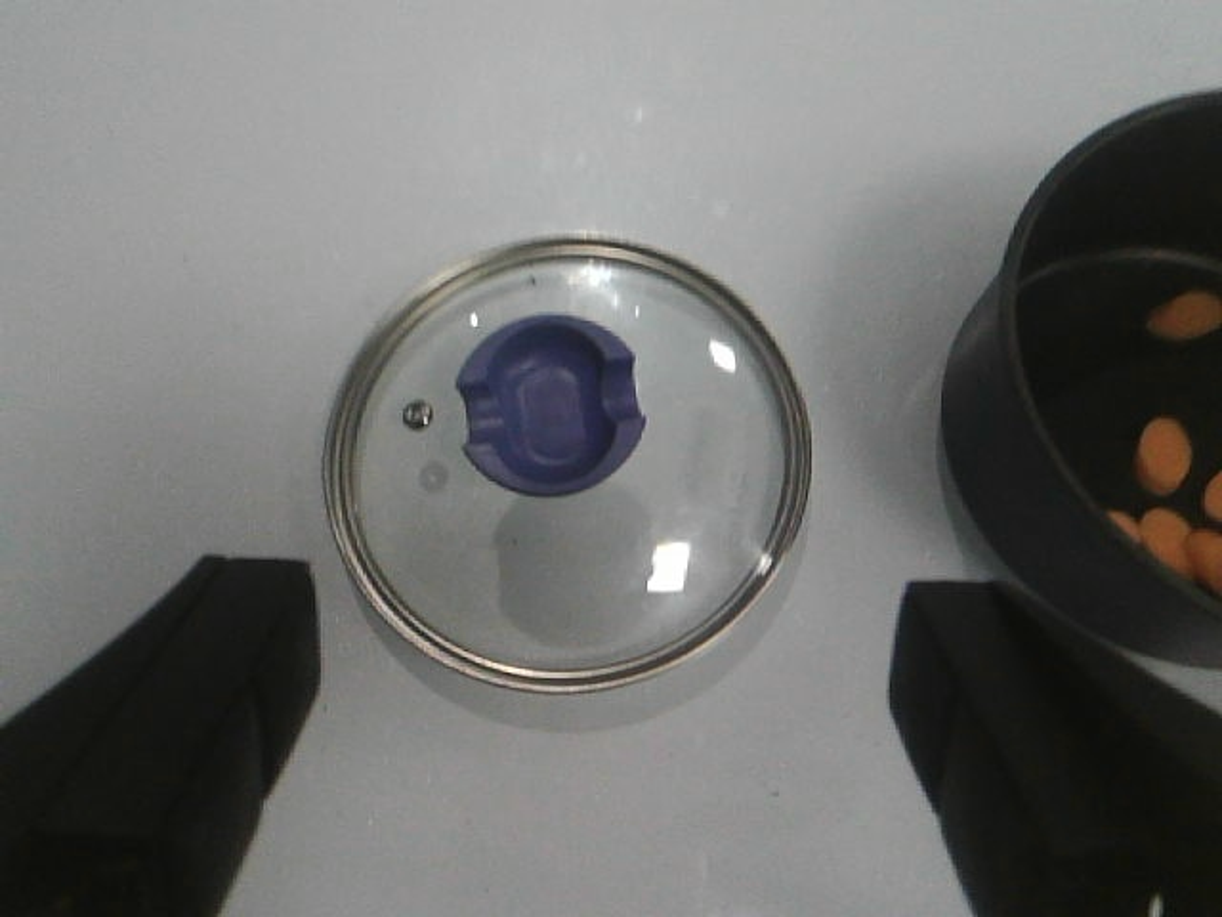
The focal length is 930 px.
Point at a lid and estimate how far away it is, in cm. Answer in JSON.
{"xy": [569, 438], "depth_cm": 29.0}
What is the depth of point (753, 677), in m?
0.311
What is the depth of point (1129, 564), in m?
0.238
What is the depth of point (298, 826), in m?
0.301
